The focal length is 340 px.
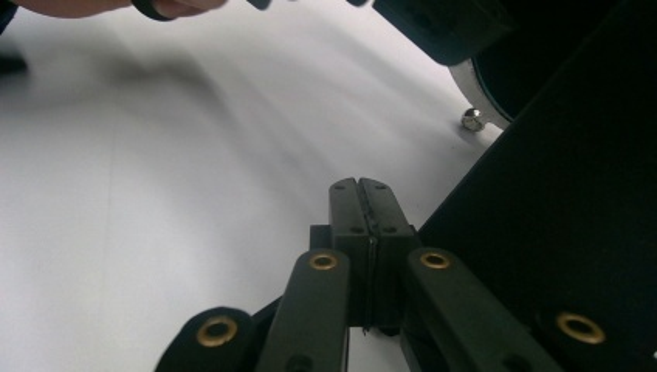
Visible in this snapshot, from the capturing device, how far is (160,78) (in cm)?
17.9

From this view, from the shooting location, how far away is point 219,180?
14.3 cm

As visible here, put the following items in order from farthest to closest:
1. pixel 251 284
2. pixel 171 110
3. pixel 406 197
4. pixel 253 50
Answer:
pixel 253 50 > pixel 171 110 > pixel 406 197 > pixel 251 284

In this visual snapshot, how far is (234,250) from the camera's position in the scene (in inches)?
4.90

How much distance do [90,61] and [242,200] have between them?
0.422 ft

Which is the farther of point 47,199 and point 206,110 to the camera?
point 206,110

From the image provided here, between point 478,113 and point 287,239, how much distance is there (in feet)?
0.391

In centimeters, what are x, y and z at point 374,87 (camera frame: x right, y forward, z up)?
(2.6, 18.7, 5.5)

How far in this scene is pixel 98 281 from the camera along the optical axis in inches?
4.49

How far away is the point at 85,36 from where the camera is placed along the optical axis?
0.195m

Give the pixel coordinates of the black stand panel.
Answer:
(558, 202)

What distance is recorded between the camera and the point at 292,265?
0.403 ft

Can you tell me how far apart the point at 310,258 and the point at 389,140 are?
107 millimetres

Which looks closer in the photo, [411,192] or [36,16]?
[411,192]

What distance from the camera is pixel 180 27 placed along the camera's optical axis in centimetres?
20.9

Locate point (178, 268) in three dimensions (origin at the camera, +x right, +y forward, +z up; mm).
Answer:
(-53, 119, -29)

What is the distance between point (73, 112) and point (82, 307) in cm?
9.9

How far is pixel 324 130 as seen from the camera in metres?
0.165
